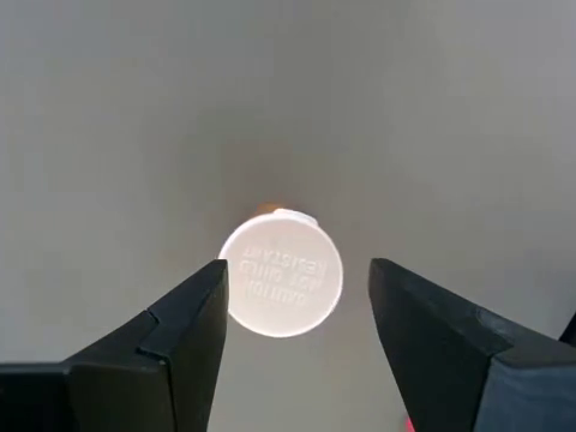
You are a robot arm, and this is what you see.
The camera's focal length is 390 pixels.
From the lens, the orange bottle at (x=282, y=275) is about 5.5 inches away.
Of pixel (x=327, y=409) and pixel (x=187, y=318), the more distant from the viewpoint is pixel (x=327, y=409).
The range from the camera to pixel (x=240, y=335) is 8.2 inches.
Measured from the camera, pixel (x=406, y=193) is 7.9 inches away.
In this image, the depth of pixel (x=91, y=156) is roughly 7.5 inches.
